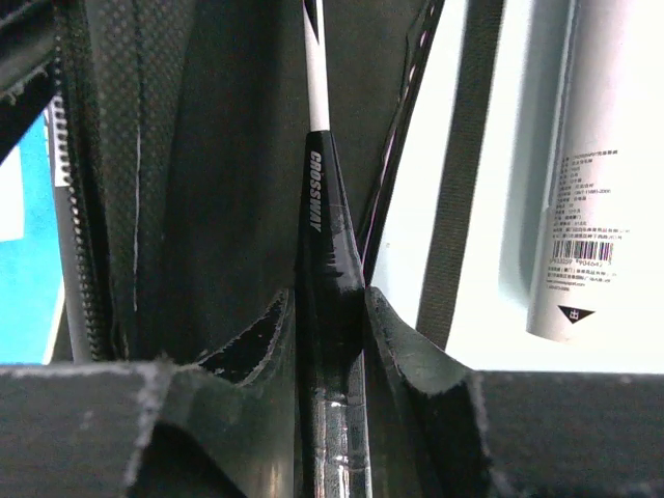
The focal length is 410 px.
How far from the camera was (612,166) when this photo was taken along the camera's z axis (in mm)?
158

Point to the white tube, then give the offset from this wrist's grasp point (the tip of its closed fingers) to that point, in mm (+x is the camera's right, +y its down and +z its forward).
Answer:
(597, 156), offset (108, -53, 13)

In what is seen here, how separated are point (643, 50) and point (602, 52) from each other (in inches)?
0.58

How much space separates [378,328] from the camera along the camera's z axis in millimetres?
104

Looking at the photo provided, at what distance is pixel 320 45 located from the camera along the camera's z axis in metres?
0.141

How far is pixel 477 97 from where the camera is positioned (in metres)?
0.228

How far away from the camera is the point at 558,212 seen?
174mm

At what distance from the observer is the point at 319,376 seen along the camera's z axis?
0.416 feet

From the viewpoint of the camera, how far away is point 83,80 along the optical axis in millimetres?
80

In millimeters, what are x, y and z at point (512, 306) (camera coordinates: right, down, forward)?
(95, 32, 213)

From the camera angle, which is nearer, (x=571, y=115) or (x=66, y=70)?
(x=66, y=70)

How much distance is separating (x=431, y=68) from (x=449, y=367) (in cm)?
20.6

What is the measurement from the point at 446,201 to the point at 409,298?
0.190 feet

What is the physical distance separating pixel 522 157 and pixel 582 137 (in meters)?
0.050

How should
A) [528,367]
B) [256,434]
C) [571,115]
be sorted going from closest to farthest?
[256,434] → [571,115] → [528,367]

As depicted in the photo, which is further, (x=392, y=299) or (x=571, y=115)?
(x=392, y=299)

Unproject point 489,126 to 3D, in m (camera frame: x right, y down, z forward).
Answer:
(0.087, -0.066, 0.226)

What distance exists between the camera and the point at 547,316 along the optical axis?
0.561 ft

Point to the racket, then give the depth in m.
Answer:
[315, 182], 0.137 m
